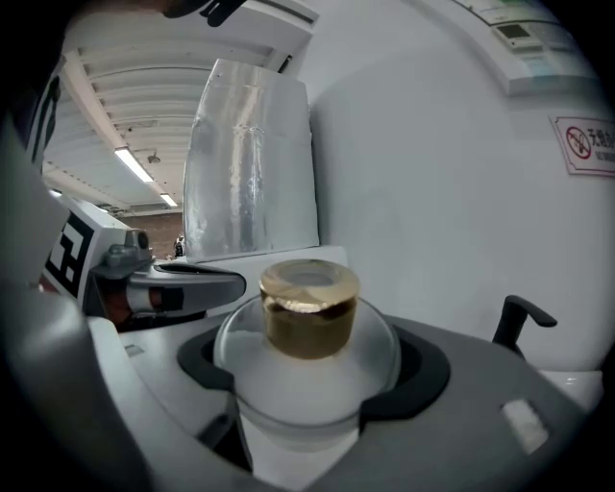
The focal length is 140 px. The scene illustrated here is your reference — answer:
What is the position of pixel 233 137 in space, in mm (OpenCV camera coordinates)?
(-191, -264, 291)

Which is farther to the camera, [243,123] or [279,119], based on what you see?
[279,119]

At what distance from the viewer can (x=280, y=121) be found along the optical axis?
14.21 inches

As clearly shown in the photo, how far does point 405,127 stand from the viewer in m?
0.25

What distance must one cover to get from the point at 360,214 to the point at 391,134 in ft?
0.74

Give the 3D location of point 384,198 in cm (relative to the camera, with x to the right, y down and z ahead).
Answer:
(18.5, -11.1, 32.5)

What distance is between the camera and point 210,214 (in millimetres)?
276

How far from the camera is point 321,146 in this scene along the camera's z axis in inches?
18.91

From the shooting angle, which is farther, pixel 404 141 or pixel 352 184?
pixel 352 184

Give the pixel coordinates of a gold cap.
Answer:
(309,307)

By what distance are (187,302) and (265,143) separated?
1.330ft

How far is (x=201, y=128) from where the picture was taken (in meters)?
0.24

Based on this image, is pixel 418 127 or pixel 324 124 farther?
pixel 324 124

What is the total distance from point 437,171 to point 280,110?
0.47 meters

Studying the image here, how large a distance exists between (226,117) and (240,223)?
0.29m

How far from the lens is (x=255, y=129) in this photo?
321 millimetres

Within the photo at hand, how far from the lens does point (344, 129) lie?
0.39m

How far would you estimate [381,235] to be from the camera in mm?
344
